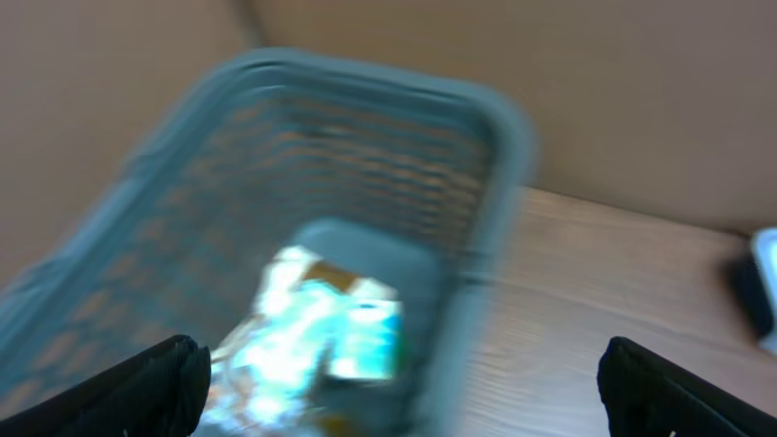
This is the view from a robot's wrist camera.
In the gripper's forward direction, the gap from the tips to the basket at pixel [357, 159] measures 36 cm.
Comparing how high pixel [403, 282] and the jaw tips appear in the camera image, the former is higher.
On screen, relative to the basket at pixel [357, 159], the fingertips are lower.
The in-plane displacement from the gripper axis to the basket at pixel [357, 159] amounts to 4 cm left and 6 cm down.
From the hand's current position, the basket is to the left.
